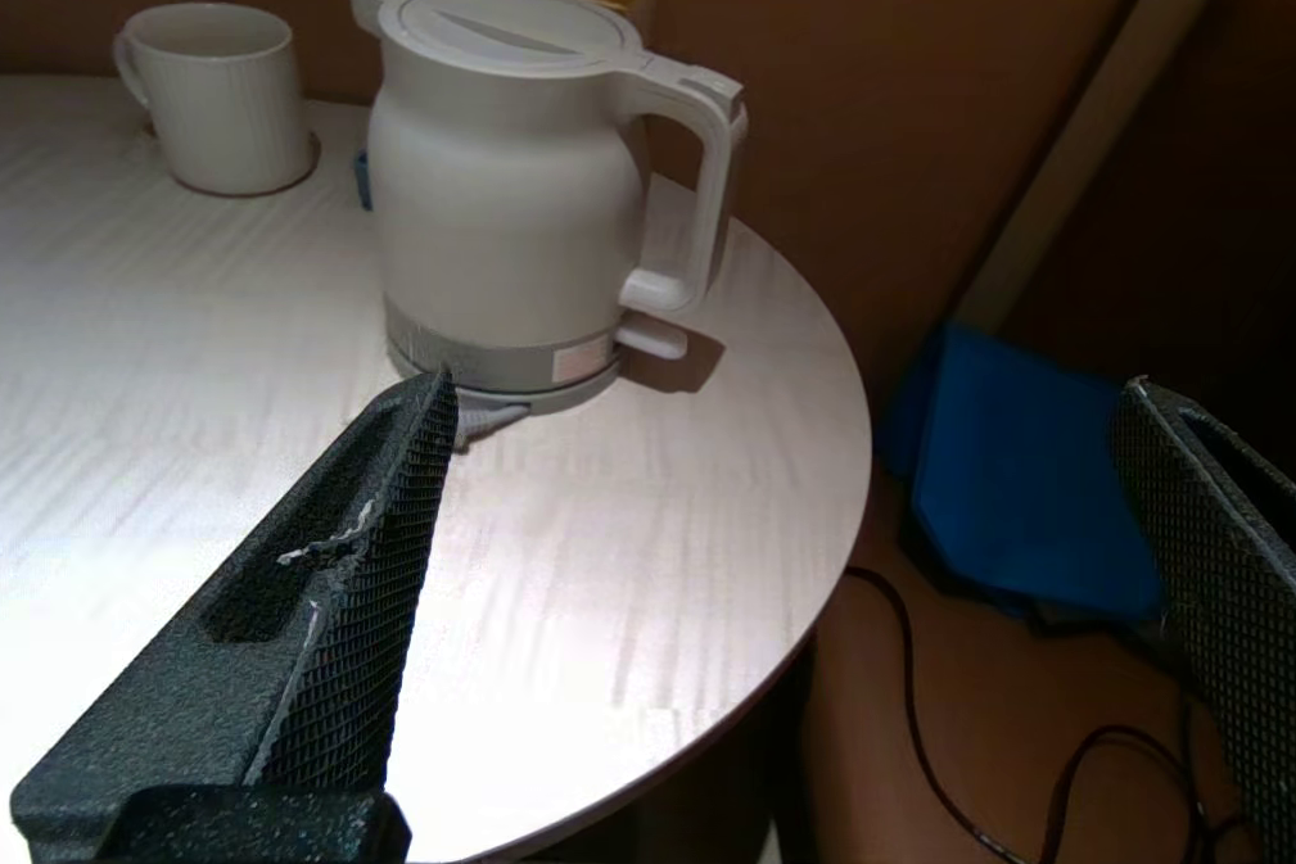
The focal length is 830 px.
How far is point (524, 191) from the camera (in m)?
0.361
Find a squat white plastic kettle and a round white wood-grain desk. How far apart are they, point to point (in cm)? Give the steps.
Squat white plastic kettle: pixel (510, 181), depth ≈ 35.8 cm
Round white wood-grain desk: pixel (165, 476), depth ≈ 38.9 cm
Gap in the image plane ≈ 21.6 cm
Depth gap = 38.9 - 35.8 = 3.1 cm
Total distance = sqrt(gap in the image plane^2 + depth gap^2) = sqrt(21.6^2 + 3.1^2) = 21.8 cm
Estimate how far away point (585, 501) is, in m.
0.410
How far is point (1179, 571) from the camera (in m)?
0.101
